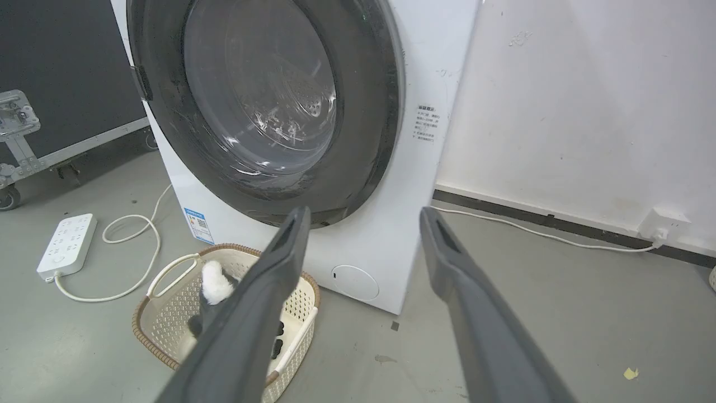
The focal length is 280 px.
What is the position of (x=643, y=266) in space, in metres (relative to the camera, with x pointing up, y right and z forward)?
(-0.211, 0.892, 0.811)

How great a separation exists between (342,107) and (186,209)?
568 mm

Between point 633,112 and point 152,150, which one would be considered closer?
point 633,112

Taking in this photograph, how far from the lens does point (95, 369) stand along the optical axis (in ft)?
1.709

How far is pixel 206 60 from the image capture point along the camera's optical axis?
18.94 inches

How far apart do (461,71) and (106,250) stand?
101.2cm

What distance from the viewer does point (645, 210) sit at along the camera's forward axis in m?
0.807

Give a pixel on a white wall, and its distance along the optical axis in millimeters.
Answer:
(560, 111), 763 millimeters

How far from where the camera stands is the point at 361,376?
1.804 ft

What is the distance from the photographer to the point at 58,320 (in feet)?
1.962

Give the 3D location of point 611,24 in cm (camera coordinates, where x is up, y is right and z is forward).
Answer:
(41.9, 61.8, 62.7)

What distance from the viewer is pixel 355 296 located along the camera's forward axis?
0.646 meters

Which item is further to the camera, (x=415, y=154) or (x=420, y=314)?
(x=420, y=314)

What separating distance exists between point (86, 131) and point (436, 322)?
1343mm

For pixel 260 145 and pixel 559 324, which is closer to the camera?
pixel 260 145

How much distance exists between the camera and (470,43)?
309 mm

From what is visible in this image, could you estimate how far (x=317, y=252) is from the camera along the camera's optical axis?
0.605m

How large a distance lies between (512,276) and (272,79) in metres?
0.787
